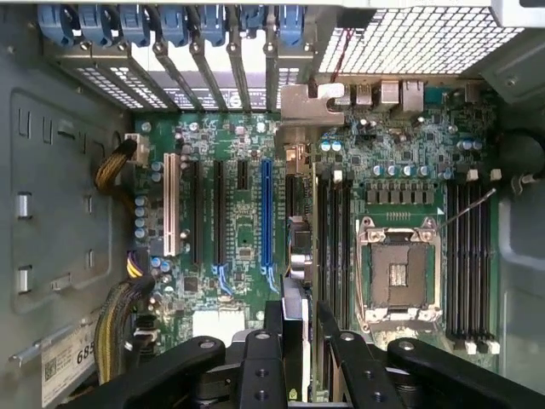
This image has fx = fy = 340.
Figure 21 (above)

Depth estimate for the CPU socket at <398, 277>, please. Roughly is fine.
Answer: 29 cm
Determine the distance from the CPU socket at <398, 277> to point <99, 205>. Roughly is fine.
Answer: 25 cm
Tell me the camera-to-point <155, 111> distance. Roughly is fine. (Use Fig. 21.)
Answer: 29 cm
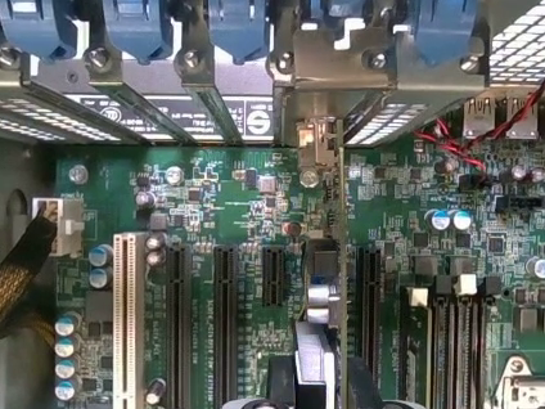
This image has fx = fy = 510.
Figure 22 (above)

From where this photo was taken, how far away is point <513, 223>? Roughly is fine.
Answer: 22 cm
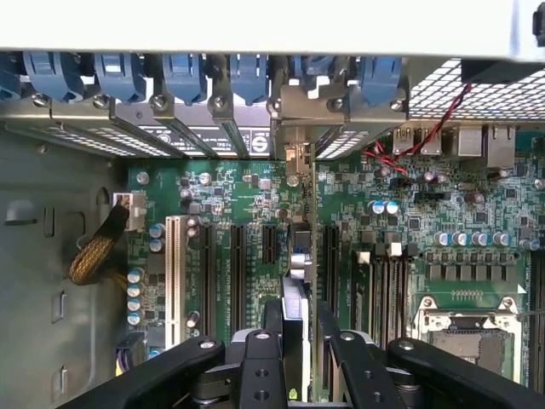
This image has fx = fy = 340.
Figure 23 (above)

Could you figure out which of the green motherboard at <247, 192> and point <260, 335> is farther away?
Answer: the green motherboard at <247, 192>
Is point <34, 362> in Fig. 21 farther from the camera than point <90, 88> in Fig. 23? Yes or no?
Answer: yes
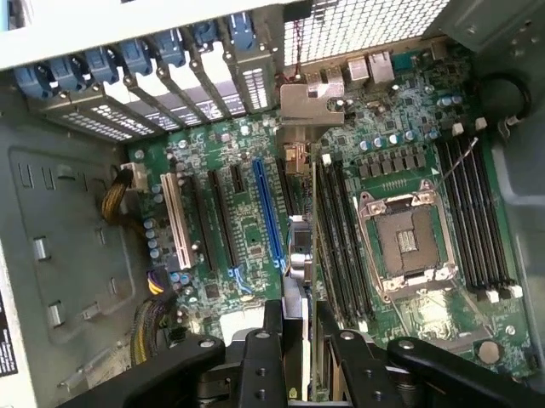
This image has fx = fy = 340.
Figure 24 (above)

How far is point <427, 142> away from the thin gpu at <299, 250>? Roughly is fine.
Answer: 21 cm
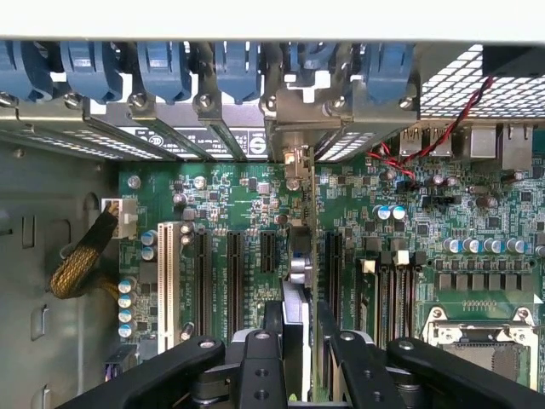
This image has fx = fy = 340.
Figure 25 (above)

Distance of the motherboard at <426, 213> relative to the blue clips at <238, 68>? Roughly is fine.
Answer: 17 cm
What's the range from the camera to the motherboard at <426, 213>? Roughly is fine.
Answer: 21 cm
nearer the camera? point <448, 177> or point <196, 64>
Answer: point <196, 64>
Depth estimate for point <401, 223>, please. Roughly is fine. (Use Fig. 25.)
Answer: 21 cm
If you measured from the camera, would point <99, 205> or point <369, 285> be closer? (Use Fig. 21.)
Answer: point <99, 205>
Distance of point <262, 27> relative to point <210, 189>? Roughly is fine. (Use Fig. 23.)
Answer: 16 cm
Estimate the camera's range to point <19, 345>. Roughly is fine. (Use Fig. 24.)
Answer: 16 cm
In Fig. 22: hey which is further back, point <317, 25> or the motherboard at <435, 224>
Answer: the motherboard at <435, 224>
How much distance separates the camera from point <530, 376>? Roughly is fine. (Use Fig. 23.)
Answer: 23 cm
